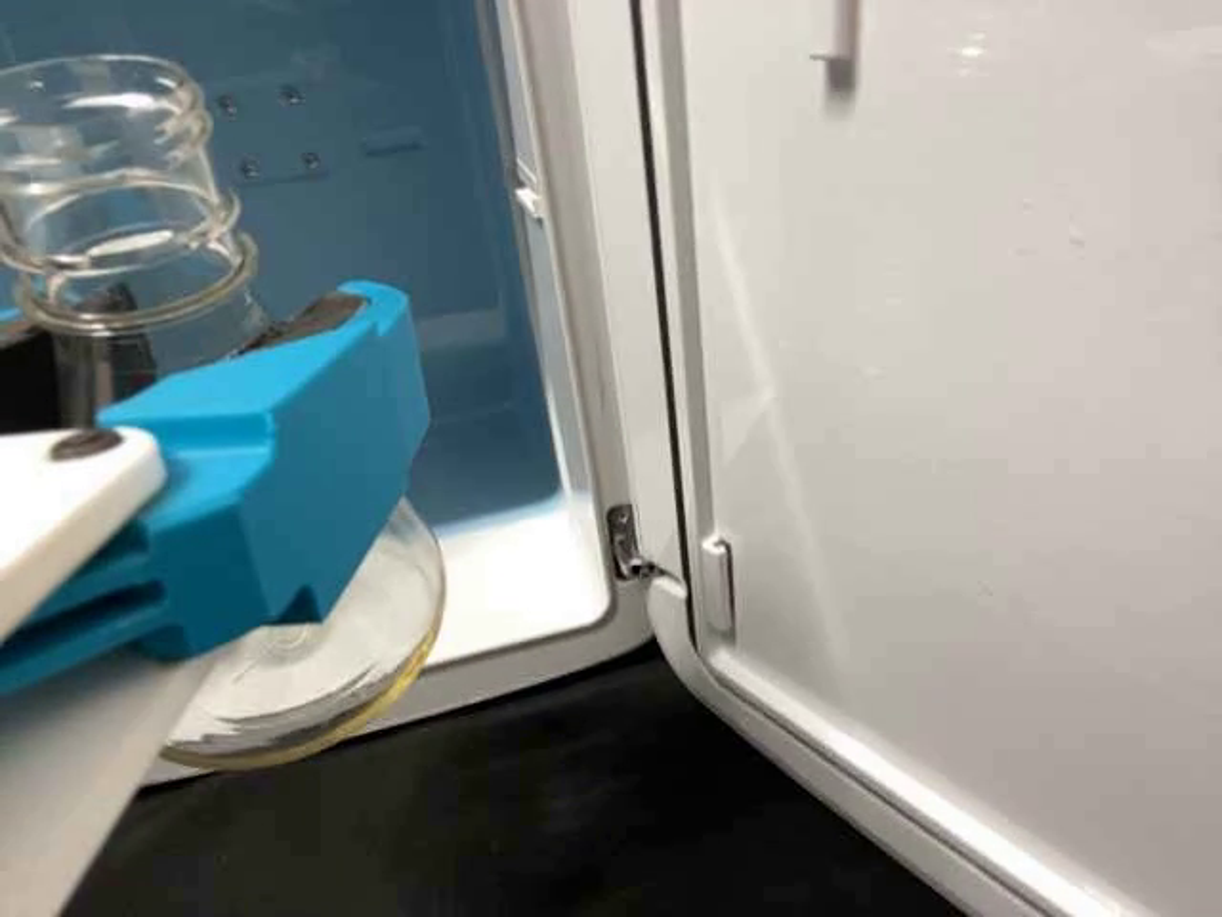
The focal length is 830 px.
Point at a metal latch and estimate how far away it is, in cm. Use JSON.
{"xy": [621, 520], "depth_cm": 30.2}
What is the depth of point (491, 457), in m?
0.427
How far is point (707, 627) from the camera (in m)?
0.280
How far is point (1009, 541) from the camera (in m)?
0.175
